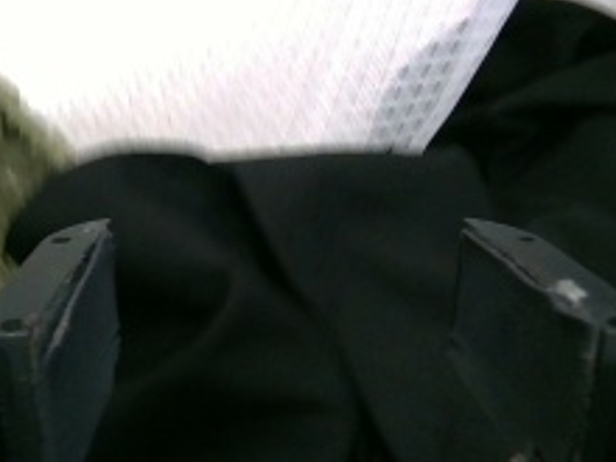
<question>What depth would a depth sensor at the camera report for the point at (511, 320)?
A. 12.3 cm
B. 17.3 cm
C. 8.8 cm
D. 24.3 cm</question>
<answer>C</answer>
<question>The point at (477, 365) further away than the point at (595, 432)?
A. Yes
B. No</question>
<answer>A</answer>
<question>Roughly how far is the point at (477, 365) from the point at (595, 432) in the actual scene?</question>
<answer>2.5 cm.</answer>
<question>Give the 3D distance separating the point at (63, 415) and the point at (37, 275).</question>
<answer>1.8 cm.</answer>
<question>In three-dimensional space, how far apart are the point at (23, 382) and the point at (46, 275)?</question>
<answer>1.7 cm.</answer>
